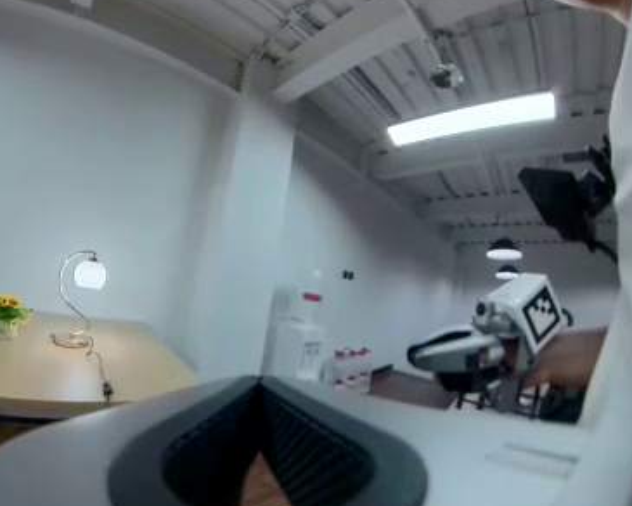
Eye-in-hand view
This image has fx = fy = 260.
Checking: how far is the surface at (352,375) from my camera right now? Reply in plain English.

Roughly 8.7 ft.

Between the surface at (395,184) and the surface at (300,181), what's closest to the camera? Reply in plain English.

Should be the surface at (300,181).

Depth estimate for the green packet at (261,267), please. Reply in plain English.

I don't see the green packet anywhere in the frame.

